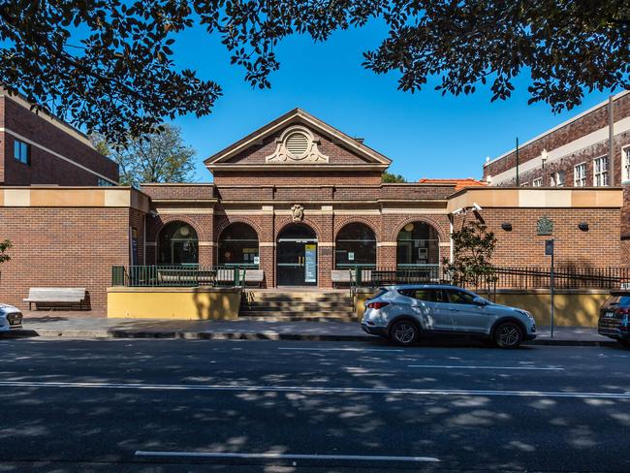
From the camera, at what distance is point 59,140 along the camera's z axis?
3114 cm

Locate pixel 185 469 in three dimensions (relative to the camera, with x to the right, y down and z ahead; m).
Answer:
(-1.15, 2.08, 4.45)

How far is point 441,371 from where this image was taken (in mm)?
9227

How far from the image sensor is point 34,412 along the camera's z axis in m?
6.20

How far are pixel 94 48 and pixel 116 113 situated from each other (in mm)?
1199

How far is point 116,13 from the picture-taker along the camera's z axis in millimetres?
7160

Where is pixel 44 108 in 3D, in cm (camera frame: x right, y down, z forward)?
(-437, -207, 805)

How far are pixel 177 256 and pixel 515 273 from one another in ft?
47.6

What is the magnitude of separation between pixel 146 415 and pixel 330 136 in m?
20.2

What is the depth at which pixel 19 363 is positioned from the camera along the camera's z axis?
948 centimetres

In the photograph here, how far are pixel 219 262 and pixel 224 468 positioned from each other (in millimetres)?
19163

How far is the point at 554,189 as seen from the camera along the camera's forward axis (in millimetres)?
19625

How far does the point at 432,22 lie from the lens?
6.80 meters

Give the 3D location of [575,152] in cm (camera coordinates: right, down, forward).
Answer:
(1640, -528, 3145)

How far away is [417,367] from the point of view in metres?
9.60

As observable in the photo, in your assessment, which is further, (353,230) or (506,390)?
(353,230)

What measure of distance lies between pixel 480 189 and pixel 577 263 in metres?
4.87

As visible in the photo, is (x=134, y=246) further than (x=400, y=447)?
Yes

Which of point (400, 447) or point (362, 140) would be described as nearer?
point (400, 447)

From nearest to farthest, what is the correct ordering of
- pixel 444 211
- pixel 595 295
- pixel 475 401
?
1. pixel 475 401
2. pixel 595 295
3. pixel 444 211

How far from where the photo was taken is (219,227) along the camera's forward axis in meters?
23.2

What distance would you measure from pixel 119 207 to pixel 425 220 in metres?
13.1

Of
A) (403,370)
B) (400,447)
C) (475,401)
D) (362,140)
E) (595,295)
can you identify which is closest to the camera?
(400,447)
